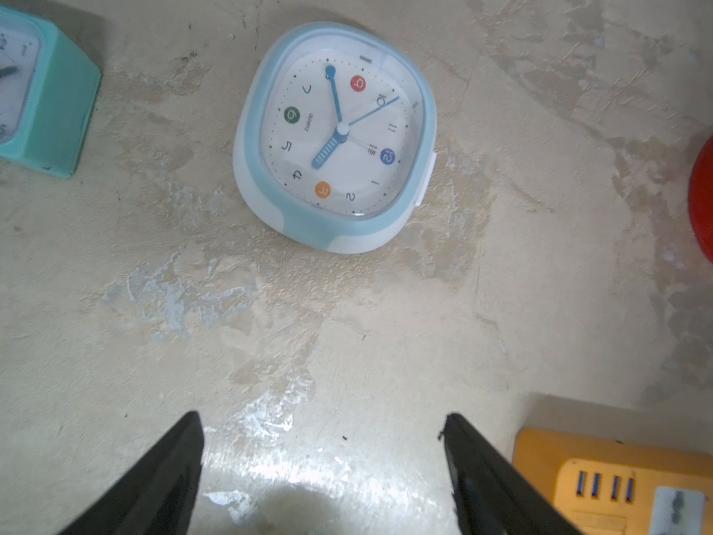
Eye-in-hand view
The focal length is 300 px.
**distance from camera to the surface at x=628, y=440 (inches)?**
8.7 inches

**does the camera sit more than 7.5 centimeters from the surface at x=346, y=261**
yes

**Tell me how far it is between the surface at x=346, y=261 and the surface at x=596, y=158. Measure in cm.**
18.4 centimeters

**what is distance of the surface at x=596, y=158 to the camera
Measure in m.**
0.218 meters

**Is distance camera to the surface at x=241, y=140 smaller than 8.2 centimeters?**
no

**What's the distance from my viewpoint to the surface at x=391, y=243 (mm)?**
184 millimeters

